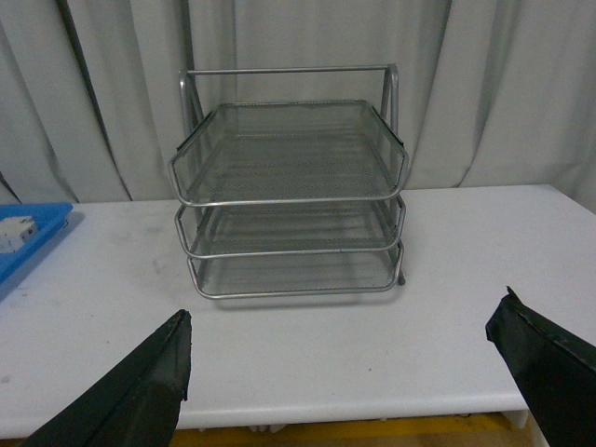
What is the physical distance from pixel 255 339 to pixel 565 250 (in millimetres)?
494

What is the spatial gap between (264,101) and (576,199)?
628mm

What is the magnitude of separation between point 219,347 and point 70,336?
190 millimetres

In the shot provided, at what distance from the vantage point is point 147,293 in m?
0.511

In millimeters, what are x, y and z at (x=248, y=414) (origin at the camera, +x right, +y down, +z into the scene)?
(-49, 181, 357)

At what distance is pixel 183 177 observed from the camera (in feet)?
1.454

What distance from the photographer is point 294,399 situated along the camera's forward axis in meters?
0.367

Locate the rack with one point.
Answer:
[291, 199]

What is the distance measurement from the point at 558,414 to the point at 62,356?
1.606 ft

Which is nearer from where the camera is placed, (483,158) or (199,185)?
(199,185)

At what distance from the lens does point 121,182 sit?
71.5cm

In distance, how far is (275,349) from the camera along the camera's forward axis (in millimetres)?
420

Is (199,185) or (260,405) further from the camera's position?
(199,185)

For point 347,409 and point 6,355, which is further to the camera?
point 6,355

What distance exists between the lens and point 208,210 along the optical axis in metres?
0.475

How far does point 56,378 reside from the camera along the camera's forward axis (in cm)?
39.9

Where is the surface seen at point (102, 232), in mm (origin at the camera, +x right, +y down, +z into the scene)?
(-348, 8, 657)

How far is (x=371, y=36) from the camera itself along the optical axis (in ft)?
1.929
